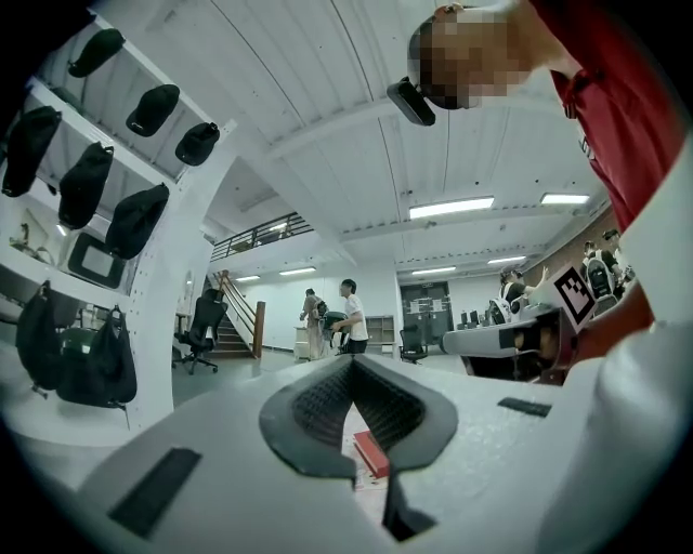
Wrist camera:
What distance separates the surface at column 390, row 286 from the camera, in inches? approx. 156.7 inches
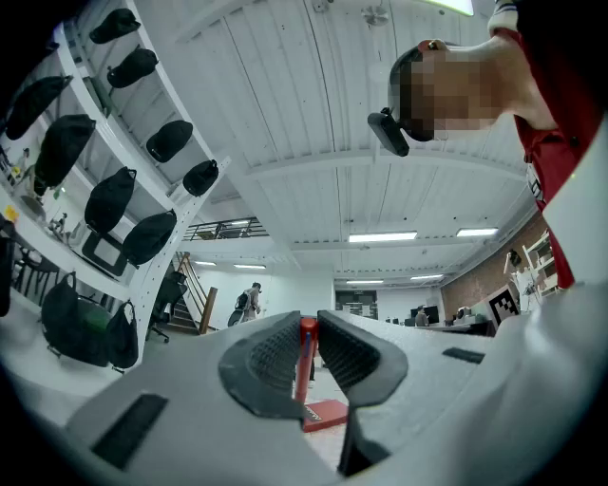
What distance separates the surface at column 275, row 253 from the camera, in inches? approx. 154.4 inches
